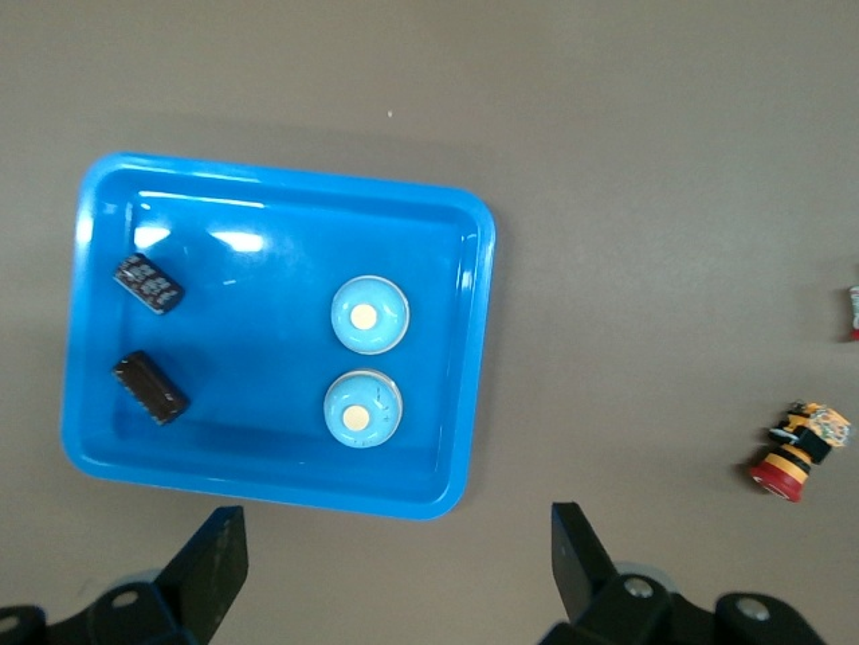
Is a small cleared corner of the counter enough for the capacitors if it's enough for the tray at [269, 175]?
yes
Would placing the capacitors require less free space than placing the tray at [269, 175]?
yes
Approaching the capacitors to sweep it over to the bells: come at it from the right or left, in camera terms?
left
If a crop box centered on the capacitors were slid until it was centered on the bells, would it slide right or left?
right
